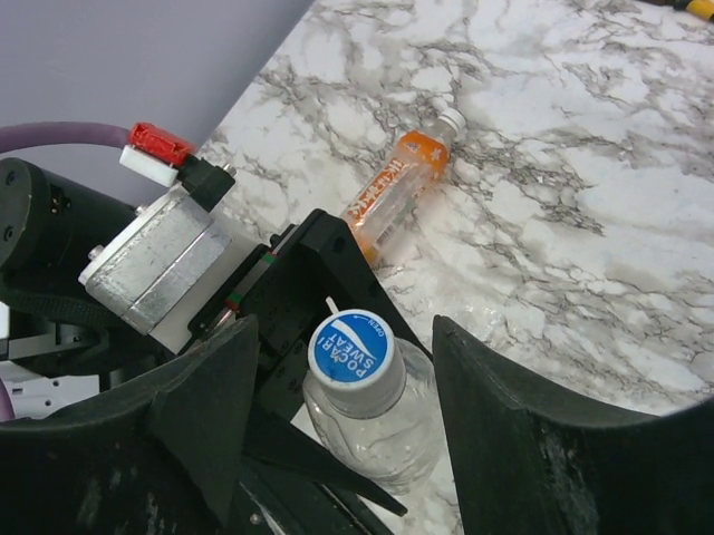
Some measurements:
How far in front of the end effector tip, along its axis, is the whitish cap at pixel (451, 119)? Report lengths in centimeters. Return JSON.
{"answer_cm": 37.2}
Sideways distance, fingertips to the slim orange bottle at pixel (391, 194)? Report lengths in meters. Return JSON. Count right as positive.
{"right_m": 0.041}
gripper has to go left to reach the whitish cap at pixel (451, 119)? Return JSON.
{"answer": false}
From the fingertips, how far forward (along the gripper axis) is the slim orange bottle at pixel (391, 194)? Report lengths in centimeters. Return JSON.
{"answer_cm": 29.6}
